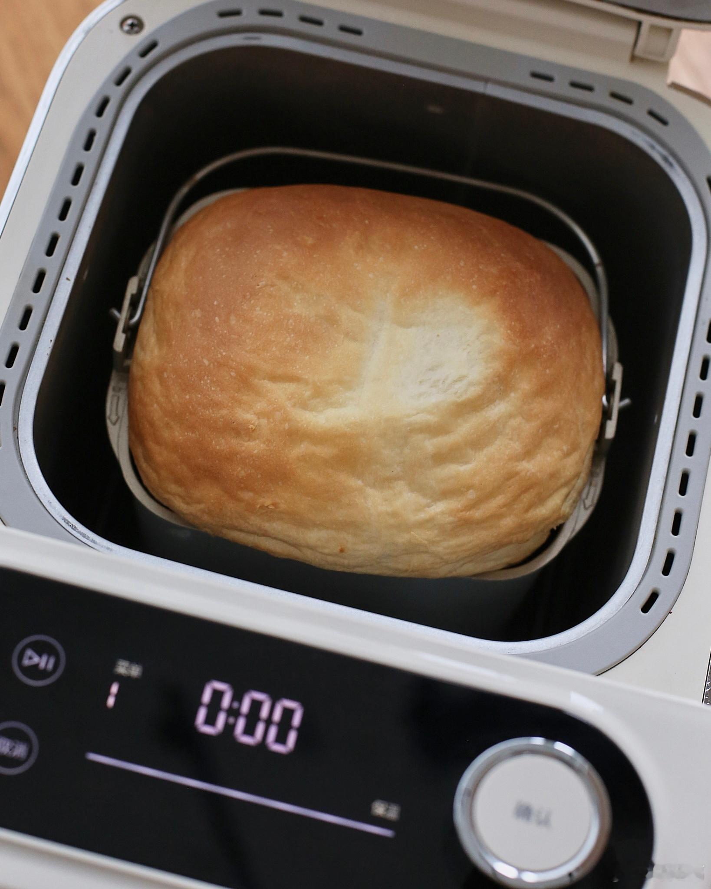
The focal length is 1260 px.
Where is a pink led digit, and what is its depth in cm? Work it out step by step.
Location: (291, 729)
Endpoints: (277, 752), (291, 700)
Size in the image = √((291 - 277)² + (752 - 700)²) = 54 px
Real size ≈ 1.6 cm
Depth = focal length × real size / size in the image = 1260 × 1.6 / 54 = 37.3 cm
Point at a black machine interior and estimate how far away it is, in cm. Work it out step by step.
Location: (416, 138)
Endpoints: (96, 227), (669, 347)
Size in the image = √((669 - 96)² + (347 - 227)²) = 585 px
Real size ≈ 24.4 cm
Depth = focal length × real size / size in the image = 1260 × 24.4 / 585 = 52.6 cm
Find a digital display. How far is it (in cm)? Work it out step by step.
Location: (250, 716)
Endpoints: (200, 704), (297, 730)
Size in the image = √((297 - 200)² + (730 - 704)²) = 100 px
Real size ≈ 3.0 cm
Depth = focal length × real size / size in the image = 1260 × 3.0 / 100 = 37.8 cm
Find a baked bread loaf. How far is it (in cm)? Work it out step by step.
Location: (363, 380)
Endpoints: (136, 341), (598, 423)
Size in the image = √((598 - 136)² + (423 - 341)²) = 469 px
Real size ≈ 17.7 cm
Depth = focal length × real size / size in the image = 1260 × 17.7 / 469 = 47.6 cm
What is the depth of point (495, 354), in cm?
47.5
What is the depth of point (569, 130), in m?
0.514
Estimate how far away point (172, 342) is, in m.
0.484
